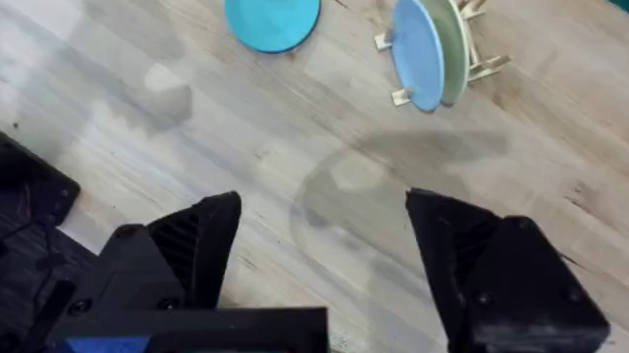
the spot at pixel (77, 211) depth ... 496 mm
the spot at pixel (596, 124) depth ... 415 mm
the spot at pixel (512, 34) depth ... 413 mm
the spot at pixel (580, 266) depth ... 436 mm
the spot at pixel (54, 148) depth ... 489 mm
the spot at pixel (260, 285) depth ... 482 mm
